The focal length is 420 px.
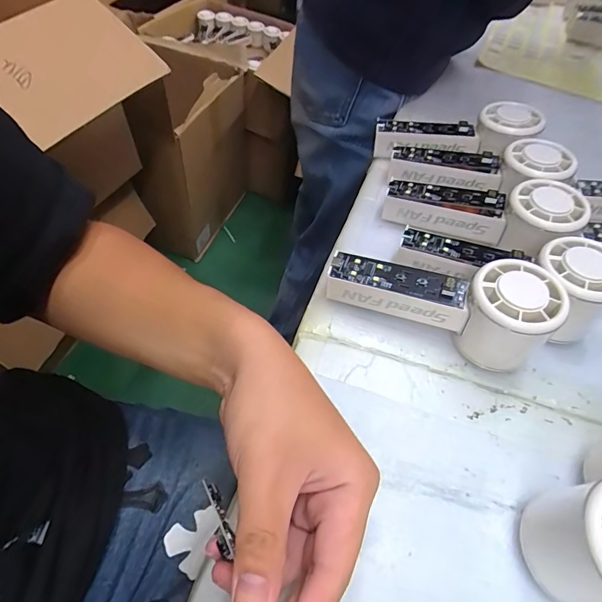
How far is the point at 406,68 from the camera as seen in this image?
0.615 meters

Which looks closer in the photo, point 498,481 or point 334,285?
point 498,481

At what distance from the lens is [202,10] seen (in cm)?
138.3

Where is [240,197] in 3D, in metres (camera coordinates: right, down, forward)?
(-0.206, -0.353, 1.437)

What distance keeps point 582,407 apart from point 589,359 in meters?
0.041

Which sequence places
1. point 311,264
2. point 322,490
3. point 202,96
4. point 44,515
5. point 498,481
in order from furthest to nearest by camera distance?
1. point 202,96
2. point 311,264
3. point 44,515
4. point 498,481
5. point 322,490

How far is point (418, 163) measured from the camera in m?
0.383

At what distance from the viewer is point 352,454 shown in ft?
0.648

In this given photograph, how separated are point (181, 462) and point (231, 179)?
1.142m

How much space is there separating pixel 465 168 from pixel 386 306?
17.0 cm

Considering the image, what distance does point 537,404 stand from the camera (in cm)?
28.8

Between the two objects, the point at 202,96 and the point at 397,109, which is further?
the point at 202,96

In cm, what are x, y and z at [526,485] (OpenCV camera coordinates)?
(13.6, 11.1, 25.4)

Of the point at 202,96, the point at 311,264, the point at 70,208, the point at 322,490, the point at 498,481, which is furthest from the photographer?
the point at 202,96

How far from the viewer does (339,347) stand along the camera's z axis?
0.987ft

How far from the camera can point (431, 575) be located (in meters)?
0.222

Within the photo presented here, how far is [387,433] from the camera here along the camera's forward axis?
0.264 meters

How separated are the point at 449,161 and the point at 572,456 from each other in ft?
0.843

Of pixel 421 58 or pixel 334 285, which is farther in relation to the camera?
pixel 421 58

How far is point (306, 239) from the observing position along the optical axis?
2.575 feet

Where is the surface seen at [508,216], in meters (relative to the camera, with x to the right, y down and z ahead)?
(0.165, -0.067, 0.335)

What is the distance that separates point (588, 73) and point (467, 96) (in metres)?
0.250

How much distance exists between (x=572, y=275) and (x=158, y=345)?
0.276 metres
